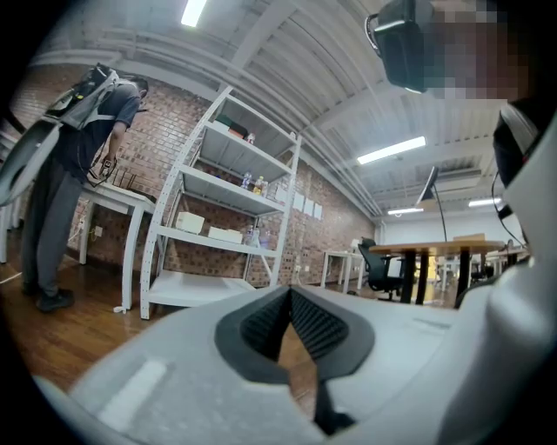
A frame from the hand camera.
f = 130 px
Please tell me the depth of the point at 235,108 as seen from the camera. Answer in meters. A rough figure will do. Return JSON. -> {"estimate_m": 1.02}
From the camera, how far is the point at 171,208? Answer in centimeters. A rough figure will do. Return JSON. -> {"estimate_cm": 108}
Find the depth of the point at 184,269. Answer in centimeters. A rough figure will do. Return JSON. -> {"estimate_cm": 111}
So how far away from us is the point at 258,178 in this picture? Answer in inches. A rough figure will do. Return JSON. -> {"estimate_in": 61}
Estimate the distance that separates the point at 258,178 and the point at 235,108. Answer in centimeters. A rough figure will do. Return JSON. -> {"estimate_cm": 82}
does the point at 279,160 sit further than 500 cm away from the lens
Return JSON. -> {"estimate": false}
